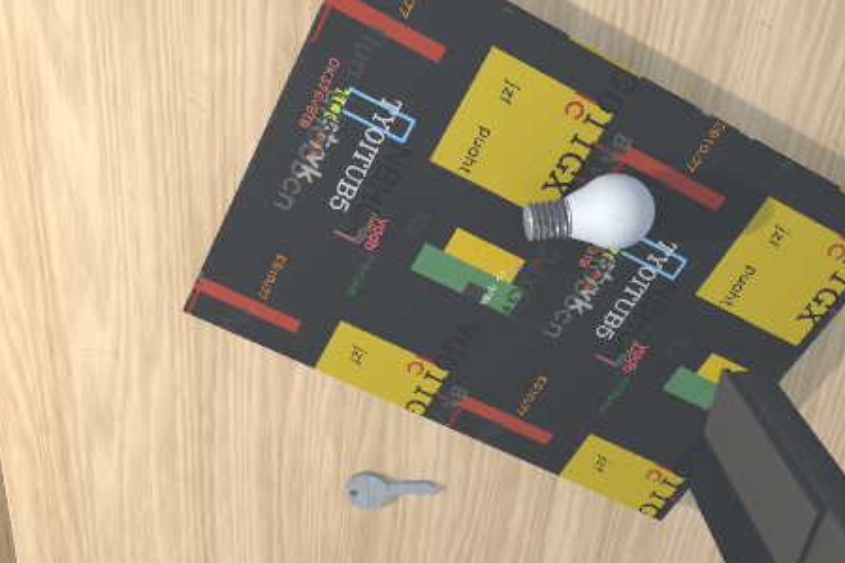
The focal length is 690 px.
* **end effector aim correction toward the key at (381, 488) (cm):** 1 right, 18 down
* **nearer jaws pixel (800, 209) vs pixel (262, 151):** pixel (262, 151)
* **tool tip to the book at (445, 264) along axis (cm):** 16
